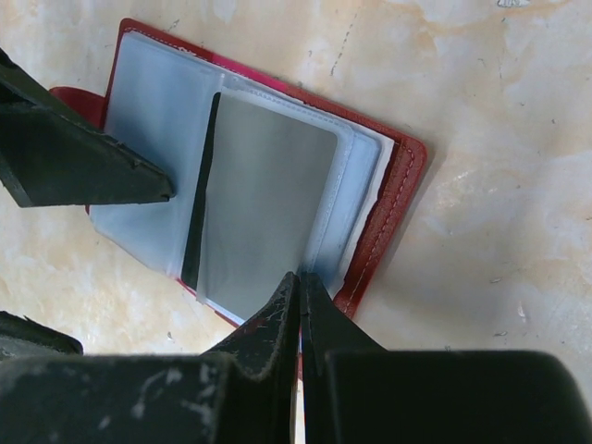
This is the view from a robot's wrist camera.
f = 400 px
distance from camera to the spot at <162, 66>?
around 178 millimetres
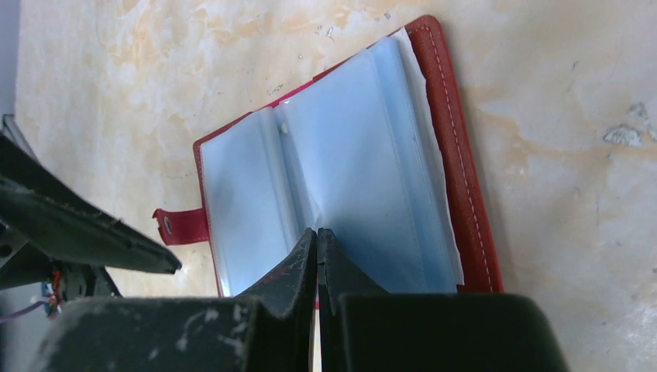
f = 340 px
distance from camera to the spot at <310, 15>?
around 156 millimetres
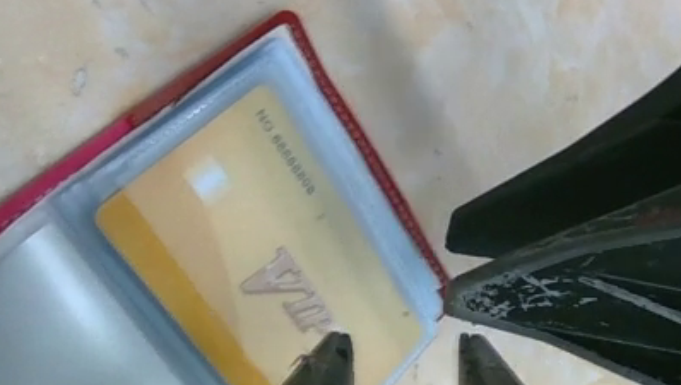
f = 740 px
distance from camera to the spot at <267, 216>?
around 189 millimetres
